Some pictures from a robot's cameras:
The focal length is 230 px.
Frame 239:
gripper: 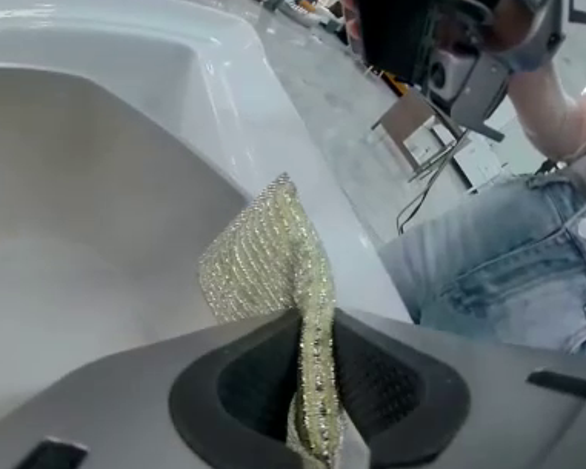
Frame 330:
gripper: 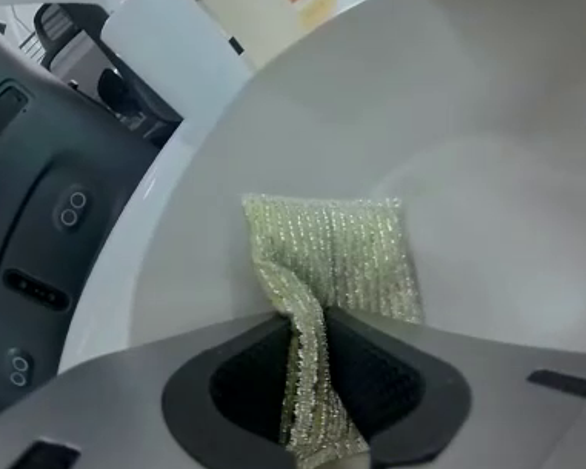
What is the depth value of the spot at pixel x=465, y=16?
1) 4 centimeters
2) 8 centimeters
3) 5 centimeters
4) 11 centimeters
2) 8 centimeters
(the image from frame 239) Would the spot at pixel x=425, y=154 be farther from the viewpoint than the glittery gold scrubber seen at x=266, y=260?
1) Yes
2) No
1) Yes
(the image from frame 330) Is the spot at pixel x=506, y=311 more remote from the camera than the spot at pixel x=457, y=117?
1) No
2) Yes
1) No
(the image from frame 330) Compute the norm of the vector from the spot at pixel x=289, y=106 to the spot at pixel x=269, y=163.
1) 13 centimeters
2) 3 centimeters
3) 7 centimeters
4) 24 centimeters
2) 3 centimeters
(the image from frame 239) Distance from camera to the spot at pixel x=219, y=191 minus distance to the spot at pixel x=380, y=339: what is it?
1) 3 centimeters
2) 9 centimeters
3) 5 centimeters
3) 5 centimeters
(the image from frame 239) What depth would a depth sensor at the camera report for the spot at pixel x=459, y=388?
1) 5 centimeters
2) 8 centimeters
1) 5 centimeters
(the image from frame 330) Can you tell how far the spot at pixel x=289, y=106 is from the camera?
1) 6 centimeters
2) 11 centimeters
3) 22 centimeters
2) 11 centimeters
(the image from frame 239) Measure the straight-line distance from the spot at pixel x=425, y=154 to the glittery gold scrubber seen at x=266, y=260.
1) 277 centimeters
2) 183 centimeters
1) 277 centimeters
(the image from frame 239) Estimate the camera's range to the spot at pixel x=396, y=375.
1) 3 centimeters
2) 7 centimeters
2) 7 centimeters
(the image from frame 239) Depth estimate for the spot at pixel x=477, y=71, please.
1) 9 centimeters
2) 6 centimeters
1) 9 centimeters
